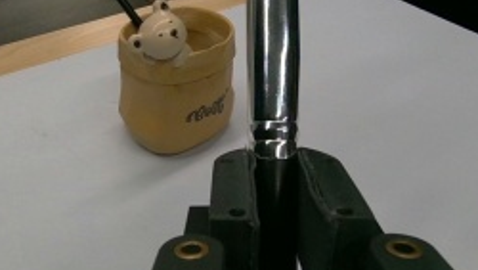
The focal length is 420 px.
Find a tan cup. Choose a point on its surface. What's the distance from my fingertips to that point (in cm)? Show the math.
Where the fingertips would meet: pixel (267, 188), depth: about 11.4 cm
Tan cup: pixel (176, 100), depth: about 26.8 cm
Ahead = object depth - fingertip depth = 26.8 - 11.4 = 15.4 cm
Right of the fingertips: about -4.5 cm
Down from the fingertips: about -4.6 cm
Distance = sqrt(ahead^2 + right^2 + down^2) = sqrt(15.4^2 + (-4.5)^2 + (-4.6)^2) = 16.7 cm
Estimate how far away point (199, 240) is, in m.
0.071
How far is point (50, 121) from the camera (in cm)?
32.4
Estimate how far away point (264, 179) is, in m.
0.089
